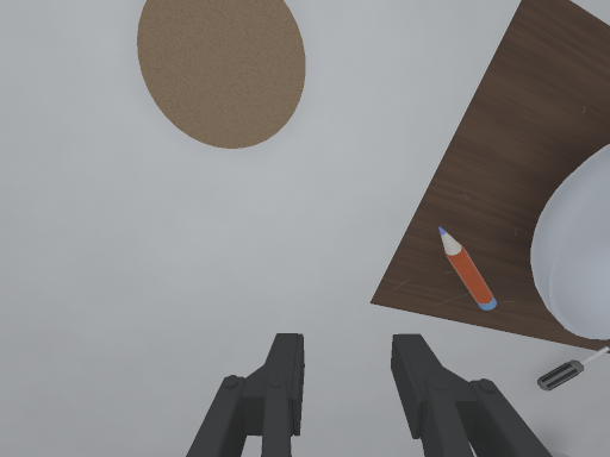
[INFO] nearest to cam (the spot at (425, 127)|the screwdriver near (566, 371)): the spot at (425, 127)
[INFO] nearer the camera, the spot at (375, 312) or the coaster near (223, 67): the coaster near (223, 67)
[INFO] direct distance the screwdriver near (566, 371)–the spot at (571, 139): 283 mm
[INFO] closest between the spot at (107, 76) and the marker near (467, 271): the spot at (107, 76)
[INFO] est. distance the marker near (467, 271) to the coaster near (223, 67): 248 mm
